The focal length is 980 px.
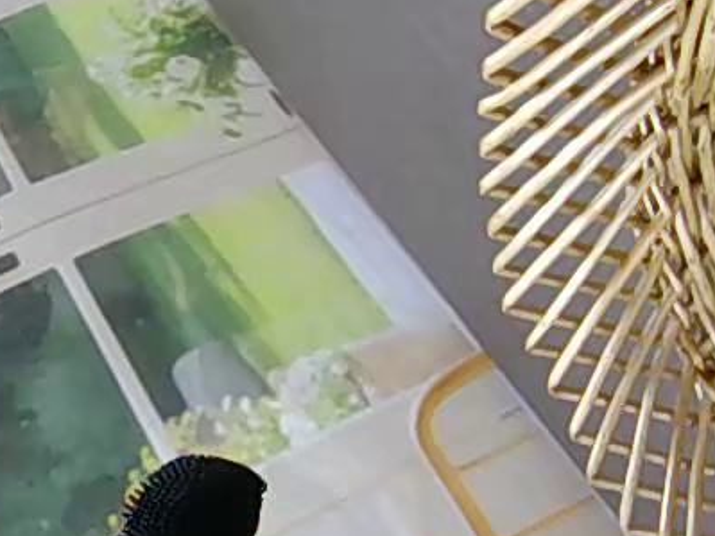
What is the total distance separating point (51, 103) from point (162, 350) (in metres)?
0.269

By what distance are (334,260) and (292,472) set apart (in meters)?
0.175

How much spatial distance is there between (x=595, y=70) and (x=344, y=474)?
16.38 inches

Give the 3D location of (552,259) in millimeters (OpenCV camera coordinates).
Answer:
(57, -2, 313)

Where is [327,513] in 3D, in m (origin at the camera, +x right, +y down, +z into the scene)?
(-0.021, 0.156, 0.613)

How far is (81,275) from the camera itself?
0.716 m

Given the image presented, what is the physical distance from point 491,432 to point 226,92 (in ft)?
1.236

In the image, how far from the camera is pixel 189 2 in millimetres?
903

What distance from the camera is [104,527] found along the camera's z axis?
0.602 metres

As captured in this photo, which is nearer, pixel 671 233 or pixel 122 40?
pixel 671 233

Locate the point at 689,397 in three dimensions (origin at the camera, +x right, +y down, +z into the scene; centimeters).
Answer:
(10.4, 4.2, 33.1)

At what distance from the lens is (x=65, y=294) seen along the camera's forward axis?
70.4 cm

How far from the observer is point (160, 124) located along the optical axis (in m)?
0.812

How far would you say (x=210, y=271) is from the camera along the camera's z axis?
72.6 cm

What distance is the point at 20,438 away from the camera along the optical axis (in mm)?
635

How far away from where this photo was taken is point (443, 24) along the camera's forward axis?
47.4 centimetres

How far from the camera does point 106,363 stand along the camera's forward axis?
2.209ft

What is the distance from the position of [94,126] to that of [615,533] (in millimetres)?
506

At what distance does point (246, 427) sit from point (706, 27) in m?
0.461
